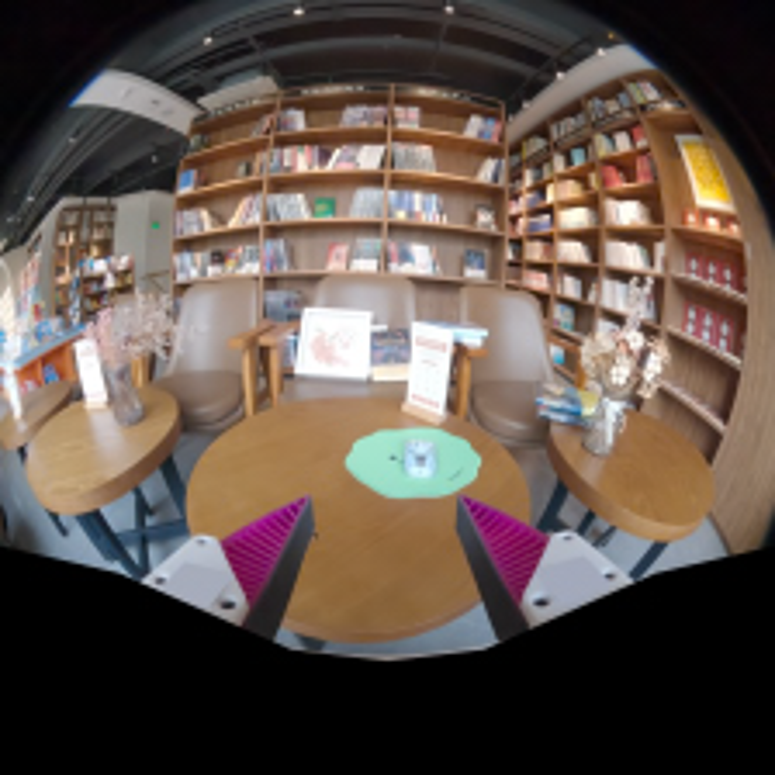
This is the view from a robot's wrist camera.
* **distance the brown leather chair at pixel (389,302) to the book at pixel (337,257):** 1155 mm
